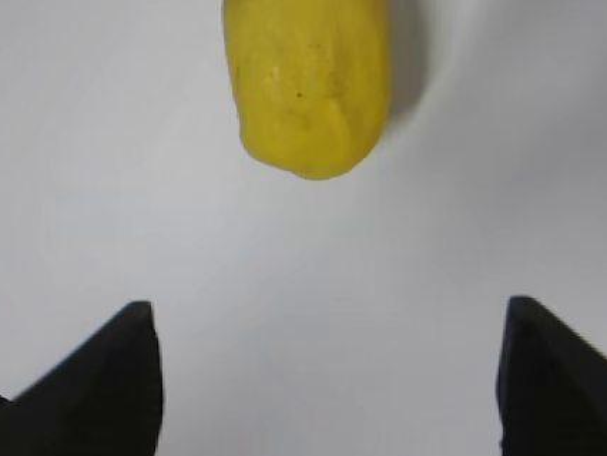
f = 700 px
Query: Find the distance between pixel (x=305, y=247) and the camera. I need it in centimeters.
Result: 24.5 centimetres
Query: Find the distance between pixel (x=466, y=375) and the camera. I need it in centimeters.
Result: 24.9 centimetres
Query: Find the distance between pixel (x=90, y=220) and the camera. I need it in centimeters.
Result: 26.2 centimetres
